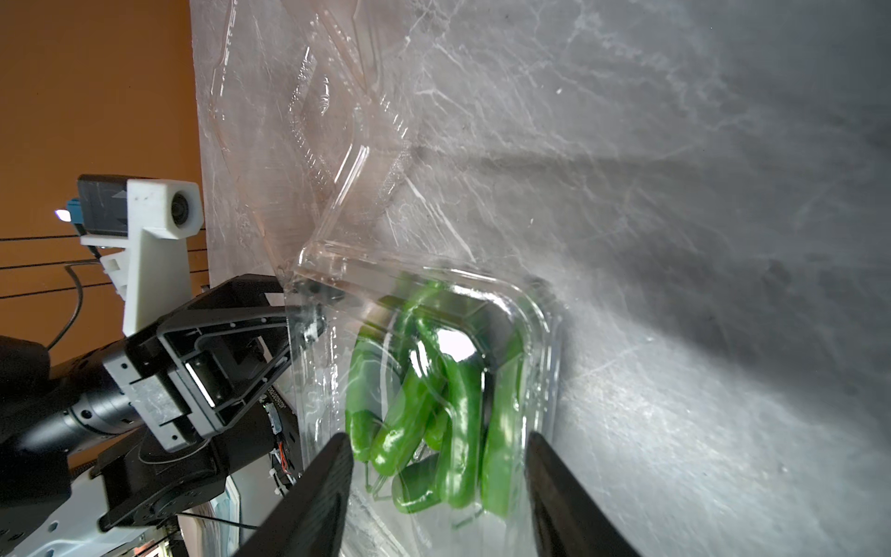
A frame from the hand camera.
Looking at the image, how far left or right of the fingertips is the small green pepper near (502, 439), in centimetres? right 2.8 cm
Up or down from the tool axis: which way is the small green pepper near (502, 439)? down
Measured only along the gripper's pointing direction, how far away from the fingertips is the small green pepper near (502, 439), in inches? about 1.2 in
